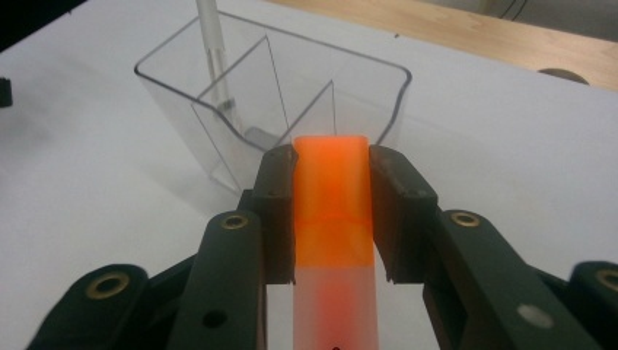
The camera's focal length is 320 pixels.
The estimated depth of pixel 598,44 from the camera is 0.312 m.
Measured from the camera, pixel 37,85 is 0.333 m away.
Along the camera's viewing axis, pixel 318,191 is 0.093 m out.
